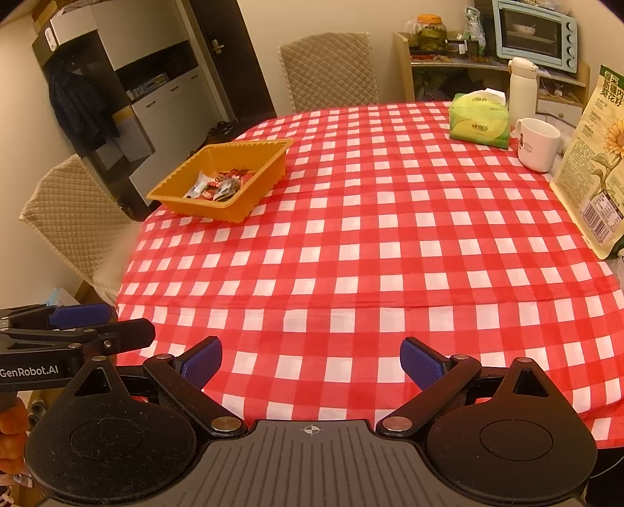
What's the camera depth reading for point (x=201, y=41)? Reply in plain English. Looking through the camera, point (x=201, y=41) is about 230.5 cm away.
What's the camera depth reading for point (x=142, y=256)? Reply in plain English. Looking through the camera, point (x=142, y=256) is about 51.7 cm away.
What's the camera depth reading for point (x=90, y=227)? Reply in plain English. Looking through the camera, point (x=90, y=227) is about 111.2 cm away.
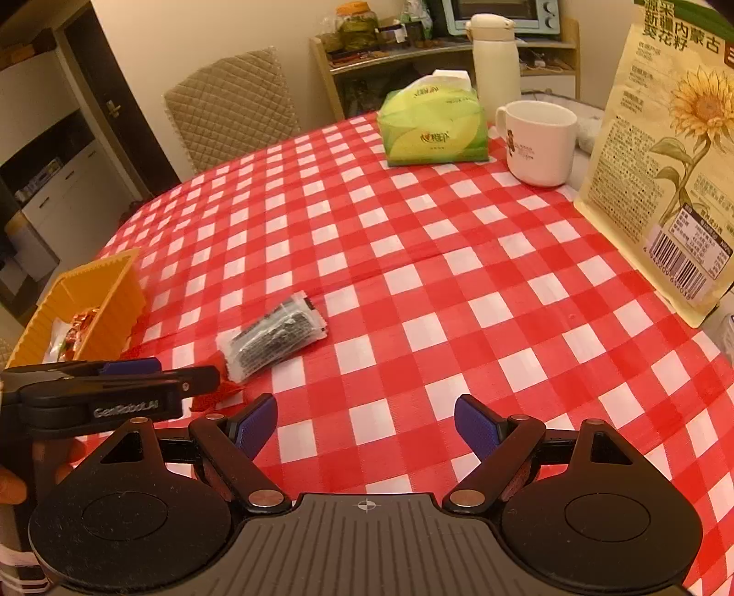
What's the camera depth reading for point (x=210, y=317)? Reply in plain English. Looking through the camera, point (x=210, y=317) is about 32.0 cm away.
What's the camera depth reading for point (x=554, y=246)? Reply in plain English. Looking through the camera, point (x=554, y=246) is about 27.4 cm away.
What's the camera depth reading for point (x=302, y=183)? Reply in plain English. Looking through the camera, point (x=302, y=183) is about 44.7 cm away.
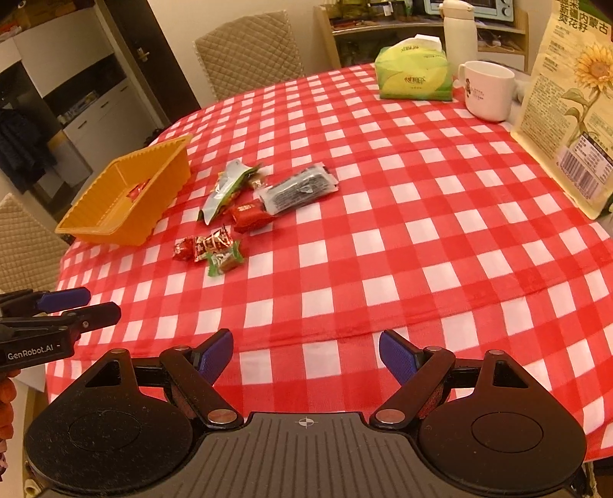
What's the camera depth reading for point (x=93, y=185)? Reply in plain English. Looking through the camera, point (x=93, y=185) is about 45.4 cm away.
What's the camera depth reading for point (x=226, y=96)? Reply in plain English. Looking through the camera, point (x=226, y=96) is about 110.2 cm away.
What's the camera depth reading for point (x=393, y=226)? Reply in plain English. Looking through the camera, point (x=393, y=226) is about 27.3 cm away.
